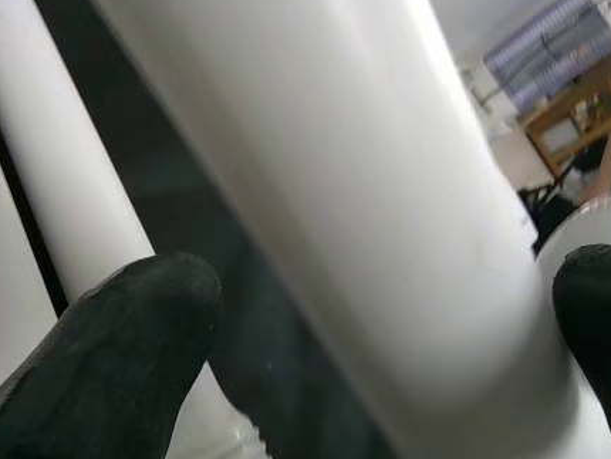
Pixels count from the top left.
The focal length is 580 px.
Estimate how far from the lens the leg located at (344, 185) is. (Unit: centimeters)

Close to 7.3 centimeters.

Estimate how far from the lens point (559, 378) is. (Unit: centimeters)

The camera is 8.4 centimeters from point (559, 378).

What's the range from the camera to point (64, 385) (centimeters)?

Approximately 6.2 centimeters.

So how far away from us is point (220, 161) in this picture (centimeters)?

Close to 7.6 centimeters.

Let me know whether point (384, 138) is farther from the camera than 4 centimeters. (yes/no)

yes

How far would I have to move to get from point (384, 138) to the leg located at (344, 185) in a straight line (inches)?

I get 0.3 inches.

